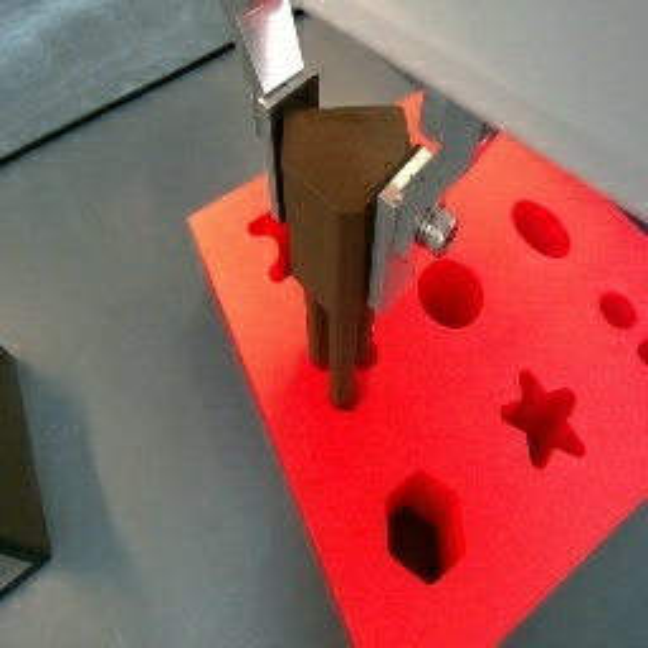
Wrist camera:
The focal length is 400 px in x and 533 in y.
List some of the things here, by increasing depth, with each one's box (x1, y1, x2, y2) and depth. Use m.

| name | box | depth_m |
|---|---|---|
| dark brown block | [281, 106, 410, 408] | 0.118 |
| red shape sorting board | [190, 137, 648, 648] | 0.183 |

